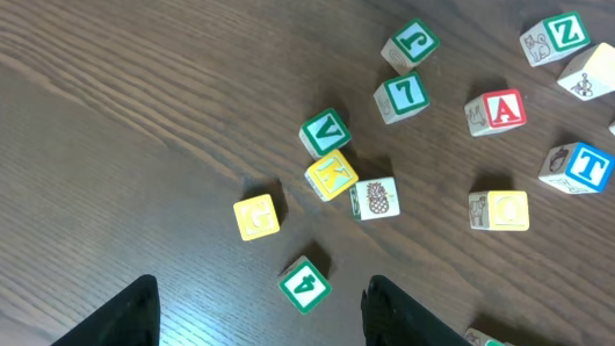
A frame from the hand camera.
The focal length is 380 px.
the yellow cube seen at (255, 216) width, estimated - 3 cm.
